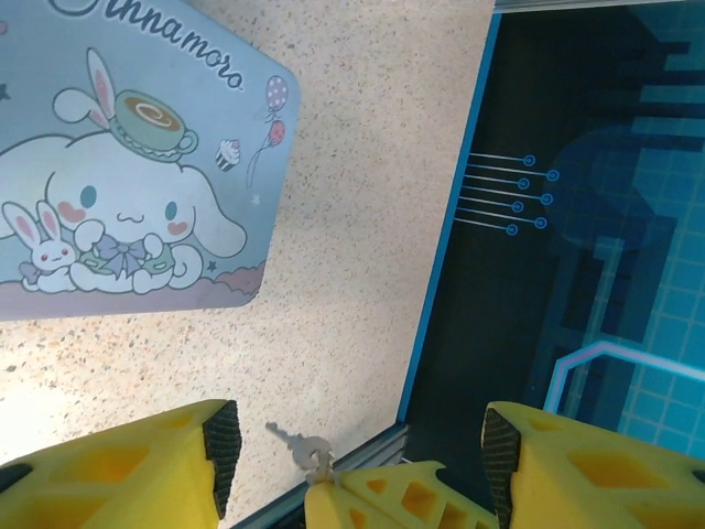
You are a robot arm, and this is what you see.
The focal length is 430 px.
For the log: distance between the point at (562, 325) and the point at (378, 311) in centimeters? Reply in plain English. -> The distance from the point at (562, 325) to the point at (378, 311) is 30 cm.
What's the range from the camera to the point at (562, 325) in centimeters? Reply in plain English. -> The depth of the point at (562, 325) is 64 cm.
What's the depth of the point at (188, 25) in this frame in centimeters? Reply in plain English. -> The depth at the point at (188, 25) is 17 cm.
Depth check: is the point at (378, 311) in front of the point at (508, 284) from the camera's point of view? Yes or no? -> Yes.
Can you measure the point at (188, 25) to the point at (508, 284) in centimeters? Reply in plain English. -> The straight-line distance between the point at (188, 25) and the point at (508, 284) is 61 cm.
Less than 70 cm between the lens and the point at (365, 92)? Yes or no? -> Yes.
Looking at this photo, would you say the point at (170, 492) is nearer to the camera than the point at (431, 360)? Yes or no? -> Yes.
